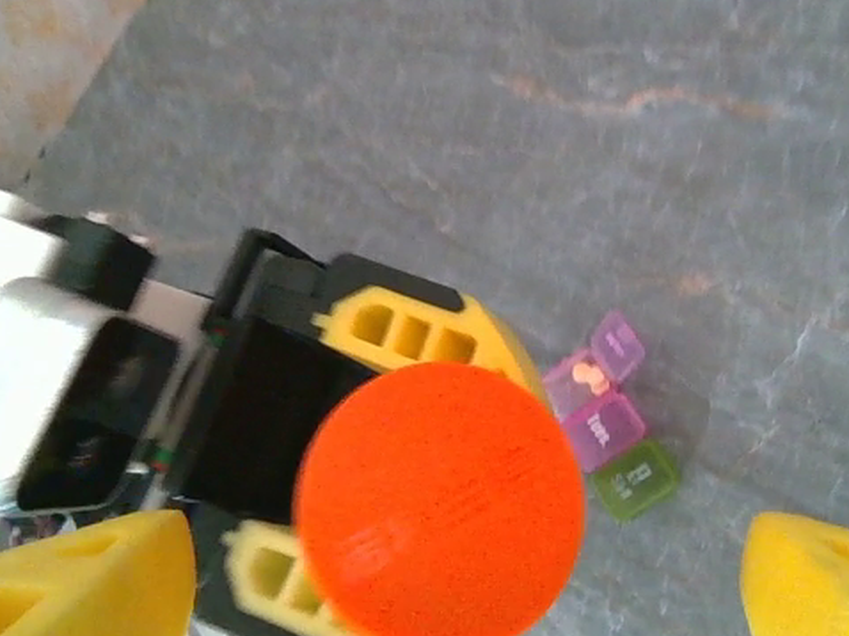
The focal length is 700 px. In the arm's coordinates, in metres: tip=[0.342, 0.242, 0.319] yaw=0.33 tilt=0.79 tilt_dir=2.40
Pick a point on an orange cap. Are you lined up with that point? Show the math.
Orange cap: at (443, 503)
Where the gripper would land if lowered straight down: (541, 522)
Offset right in the image: about -0.016 m
Offset up in the image: about 0.003 m
Image right, in the arm's axes = (cos(yaw), sin(yaw)) = (cos(0.33), sin(0.33)) = (0.946, 0.324)
Image up, in the arm's axes = (-sin(yaw), cos(yaw)) = (-0.324, 0.946)
Move = offset right * image right + offset up * image up = -0.016 * (0.946, 0.324) + 0.003 * (-0.324, 0.946) = (-0.016, -0.002) m
Target = tip + move = (0.342, 0.242) + (-0.016, -0.002) = (0.326, 0.240) m
Distance to move = sqrt((-0.016)^2 + (-0.002)^2) = 0.016 m
Lined up (within 0.02 m)? 0.016 < 0.02, so yes
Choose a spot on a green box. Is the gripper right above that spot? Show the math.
Green box: at (640, 477)
Where the gripper would land if lowered straight down: (541, 522)
Offset right in the image: about -0.037 m, after correcting for the viewing angle (in raw pixels, the point is right of the landing spot)
Offset up in the image: about -0.005 m, after correcting for the viewing angle (in raw pixels, the point is above the landing spot)
Image right, in the arm's axes = (cos(yaw), sin(yaw)) = (cos(0.33), sin(0.33)) = (0.946, 0.324)
Image up, in the arm's axes = (-sin(yaw), cos(yaw)) = (-0.324, 0.946)
Move = offset right * image right + offset up * image up = -0.037 * (0.946, 0.324) + (-0.005) * (-0.324, 0.946) = (-0.033, -0.017) m
Target = tip + move = (0.342, 0.242) + (-0.033, -0.017) = (0.309, 0.225) m
Distance to move = sqrt((-0.033)^2 + (-0.017)^2) = 0.037 m
Lined up (within 0.02 m)? 0.037 >= 0.02, so no
